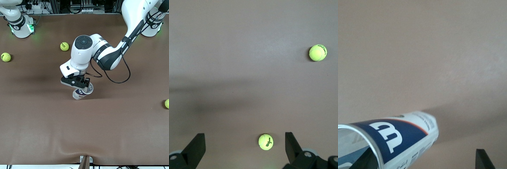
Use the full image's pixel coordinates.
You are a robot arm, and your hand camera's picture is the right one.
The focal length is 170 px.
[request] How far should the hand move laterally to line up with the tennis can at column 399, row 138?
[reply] Left: 2.5 centimetres.
